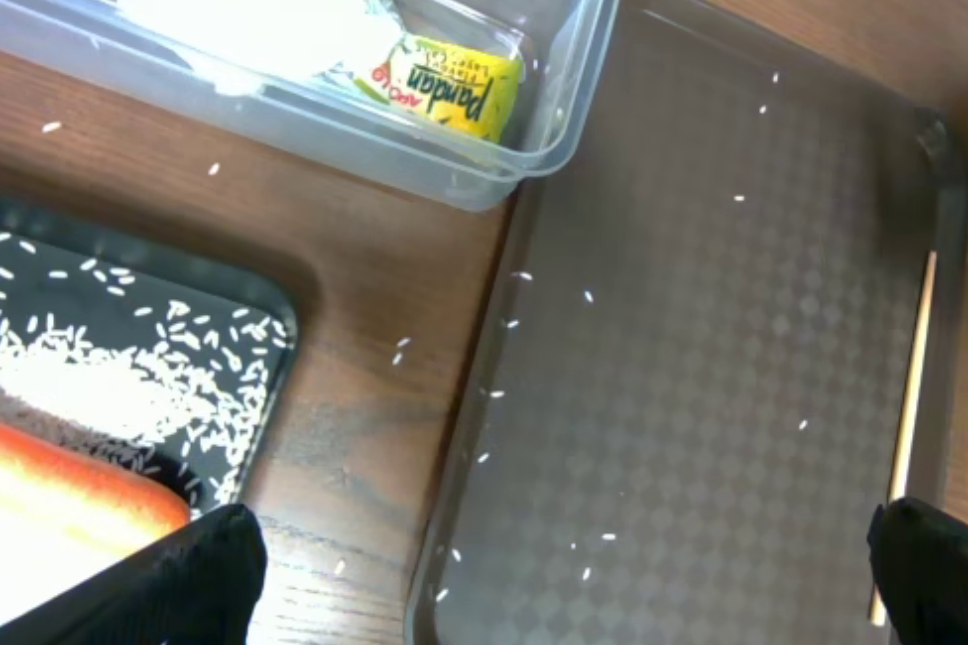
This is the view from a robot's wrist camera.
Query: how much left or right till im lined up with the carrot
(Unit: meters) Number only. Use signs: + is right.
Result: -0.195
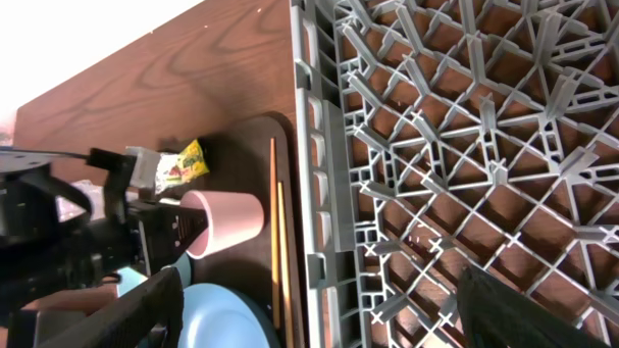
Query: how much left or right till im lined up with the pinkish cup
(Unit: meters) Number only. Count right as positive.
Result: -0.110
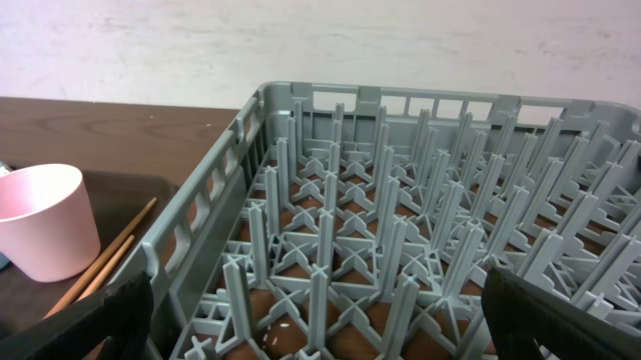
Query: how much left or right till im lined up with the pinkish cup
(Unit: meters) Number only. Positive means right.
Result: -0.214
